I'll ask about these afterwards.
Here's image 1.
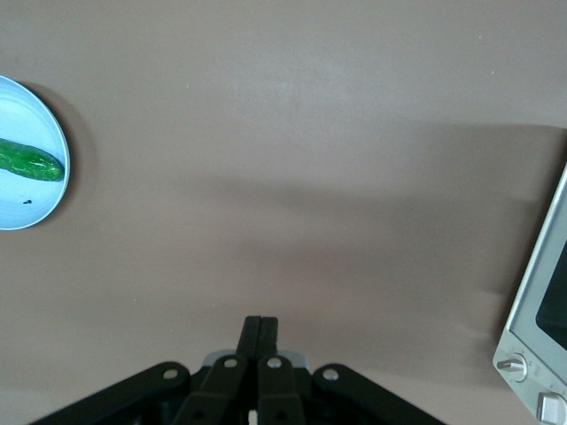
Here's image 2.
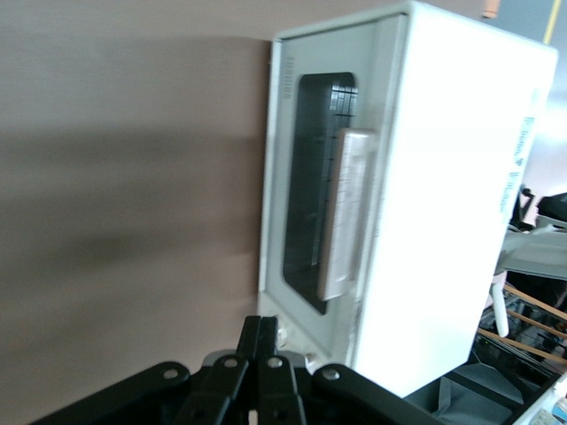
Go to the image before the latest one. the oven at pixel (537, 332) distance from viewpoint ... 446 millimeters
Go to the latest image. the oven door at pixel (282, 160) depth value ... 370 millimeters
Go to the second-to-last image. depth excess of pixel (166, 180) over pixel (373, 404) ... 426 millimeters
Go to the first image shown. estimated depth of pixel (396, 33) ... 450 millimeters
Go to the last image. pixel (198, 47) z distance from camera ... 340 millimeters
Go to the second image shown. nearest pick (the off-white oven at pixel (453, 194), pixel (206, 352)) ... the off-white oven at pixel (453, 194)
